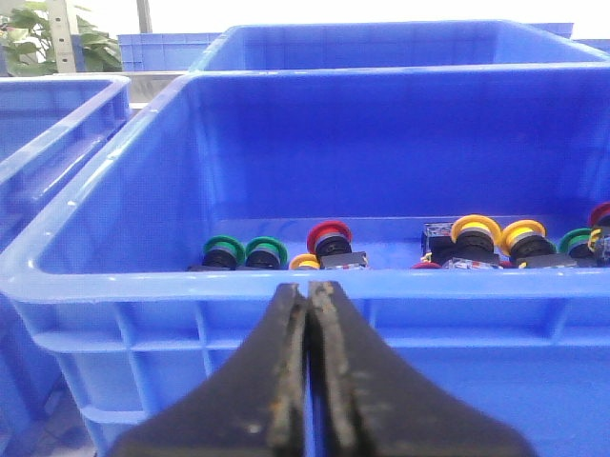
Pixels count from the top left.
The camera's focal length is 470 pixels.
* **the spot at (x=460, y=295) camera range:** 16.5 cm
* **the red button at (x=330, y=234) camera range:** 38.5 cm
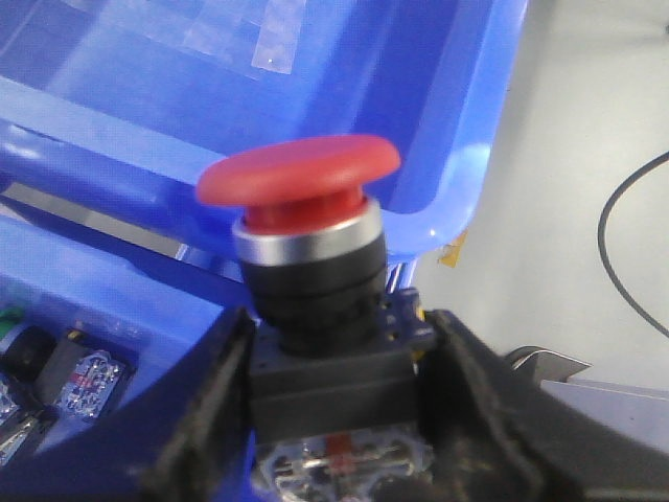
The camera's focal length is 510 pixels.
* **the spot at (x=606, y=289) camera range:** 117.7 cm
* **the red button at (x=299, y=181) camera range:** 8.9 cm
